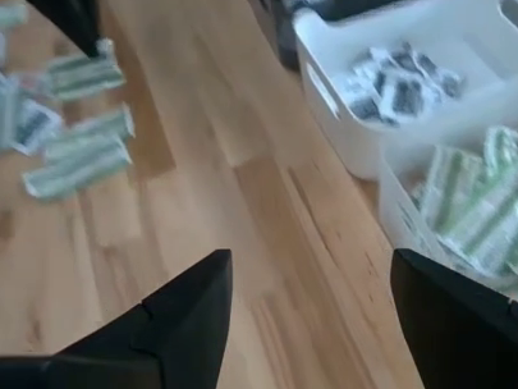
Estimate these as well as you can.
* **the white bin near (482, 24) camera distance:** 0.387m
* **camera depth of the green-striped packet near (79, 169):** 0.371m
* **physical length of the green-striped packet near (79, 169):** 0.092m
